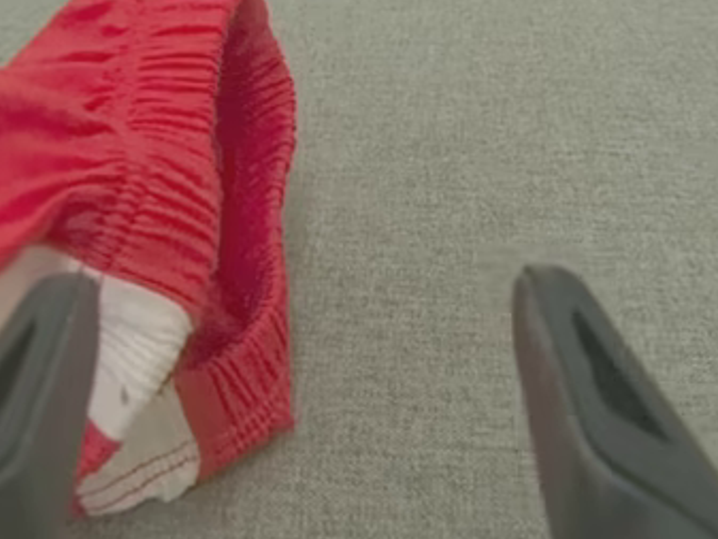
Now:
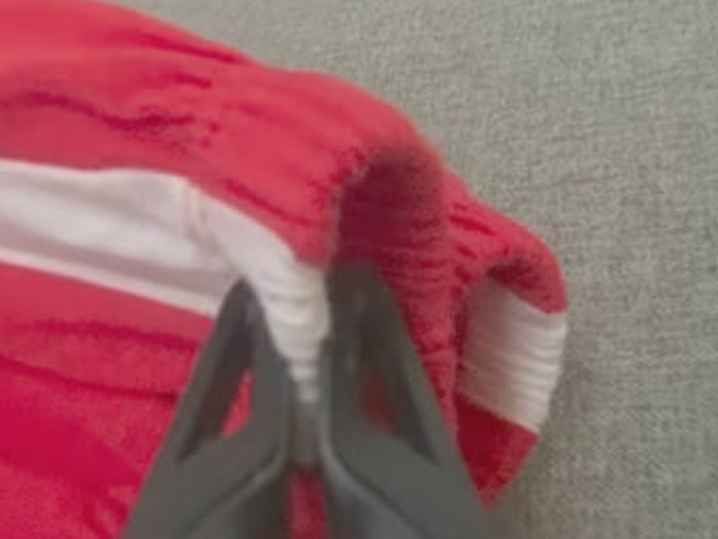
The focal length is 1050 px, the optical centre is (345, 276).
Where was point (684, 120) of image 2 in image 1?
[342, 205]
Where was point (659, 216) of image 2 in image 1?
[309, 266]
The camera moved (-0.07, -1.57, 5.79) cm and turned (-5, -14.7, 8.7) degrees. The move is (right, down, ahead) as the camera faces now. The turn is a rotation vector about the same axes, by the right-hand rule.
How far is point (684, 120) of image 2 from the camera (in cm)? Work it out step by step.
Match in image 1: (342, 205)
Lens distortion: small
With the camera's turn undone = (342, 205) rotated by (5, 14.7, -8.7) degrees = (599, 89)
Shift in x = 599 - 684 = -85 px
Pixels from centre = 599 - 345 = 254 px
Depth = (focal length × move right - pixels from centre × move ahead) / shift = (1050 × (-0.07) - 254 × 5.79) / (-85) = (-73.5 - 1470.66) / (-85) = -1544.16 / (-85) = 18.2 cm
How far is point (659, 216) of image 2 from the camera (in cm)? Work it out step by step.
Match in image 1: (309, 266)
Lens distortion: small
With the camera's turn undone = (309, 266) rotated by (5, 14.7, -8.7) degrees = (574, 157)
Shift in x = 574 - 659 = -85 px
Pixels from centre = 574 - 345 = 229 px
Depth = (focal length × move right - pixels from centre × move ahead) / shift = (1050 × (-0.07) - 229 × 5.79) / (-85) = (-73.5 - 1325.91) / (-85) = -1399.41 / (-85) = 16.5 cm
